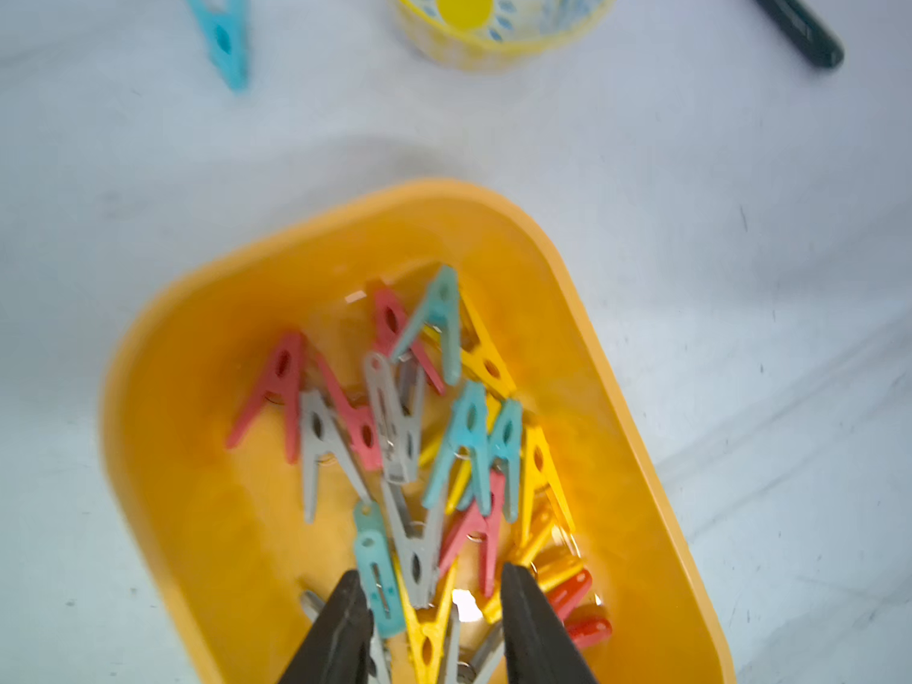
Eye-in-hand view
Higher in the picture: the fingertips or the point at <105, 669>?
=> the fingertips
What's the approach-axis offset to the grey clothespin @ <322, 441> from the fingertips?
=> approx. 7.4 centimeters
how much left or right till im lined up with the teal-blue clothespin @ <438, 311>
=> 0.8 centimeters right
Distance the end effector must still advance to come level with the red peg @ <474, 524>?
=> approx. 6.4 centimeters
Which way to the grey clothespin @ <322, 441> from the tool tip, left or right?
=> left
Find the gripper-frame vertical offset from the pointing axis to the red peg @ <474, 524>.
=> 5.4 centimeters down
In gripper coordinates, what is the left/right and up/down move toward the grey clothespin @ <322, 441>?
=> 4.1 centimeters left and 2.0 centimeters down
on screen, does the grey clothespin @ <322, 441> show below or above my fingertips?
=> above
